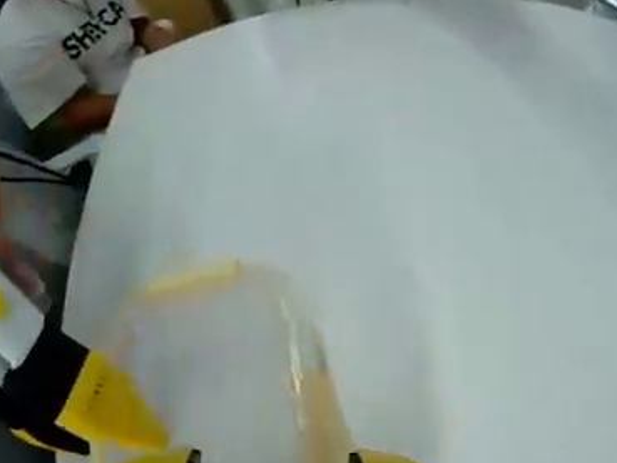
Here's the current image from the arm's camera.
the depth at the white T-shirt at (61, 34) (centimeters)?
About 45.9 cm.
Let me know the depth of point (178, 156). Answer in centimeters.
About 33.2 cm.
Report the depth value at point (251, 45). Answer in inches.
About 17.2 in.
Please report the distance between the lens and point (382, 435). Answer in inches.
About 6.9 in.
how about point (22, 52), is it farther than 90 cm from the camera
No.
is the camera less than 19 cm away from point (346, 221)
No.
